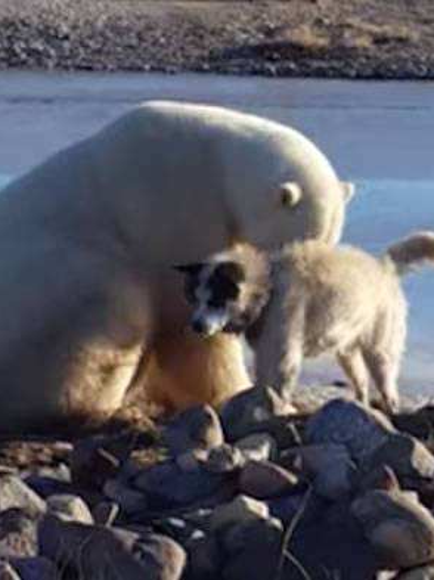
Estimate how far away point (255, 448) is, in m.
6.719
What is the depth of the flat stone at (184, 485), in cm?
640.6
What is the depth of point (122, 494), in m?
6.387
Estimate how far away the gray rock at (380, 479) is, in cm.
613.1
